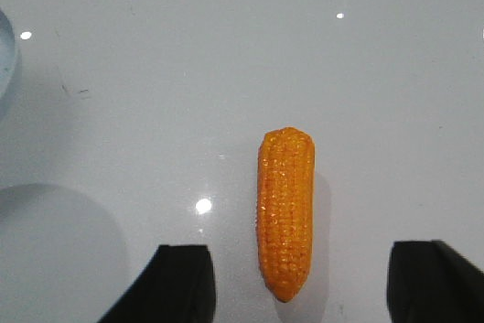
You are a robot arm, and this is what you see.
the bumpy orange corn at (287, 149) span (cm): 13.2
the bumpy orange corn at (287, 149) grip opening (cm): 3.9
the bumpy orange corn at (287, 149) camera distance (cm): 34.5
